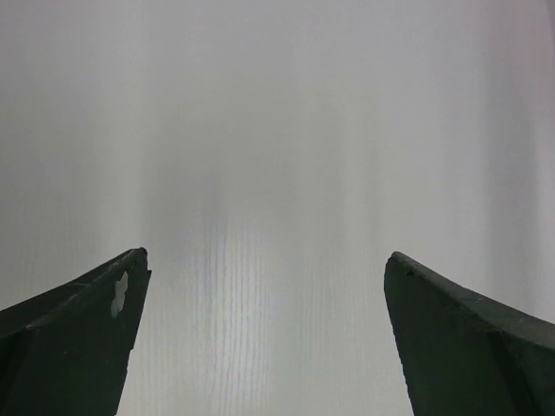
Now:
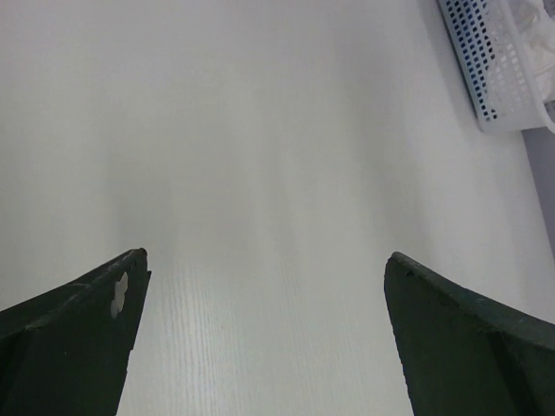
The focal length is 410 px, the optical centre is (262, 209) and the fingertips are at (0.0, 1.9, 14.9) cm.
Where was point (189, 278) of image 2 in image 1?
[234, 266]
